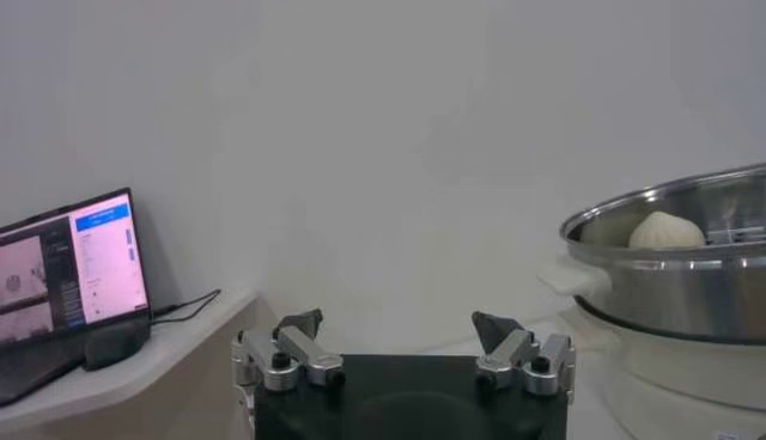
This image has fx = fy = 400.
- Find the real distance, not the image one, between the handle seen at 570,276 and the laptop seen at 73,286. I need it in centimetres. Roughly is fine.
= 87
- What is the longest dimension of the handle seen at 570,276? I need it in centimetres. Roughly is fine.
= 7
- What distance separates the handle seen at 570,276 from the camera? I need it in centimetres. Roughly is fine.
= 37
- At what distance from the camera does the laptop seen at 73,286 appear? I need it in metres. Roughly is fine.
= 0.75
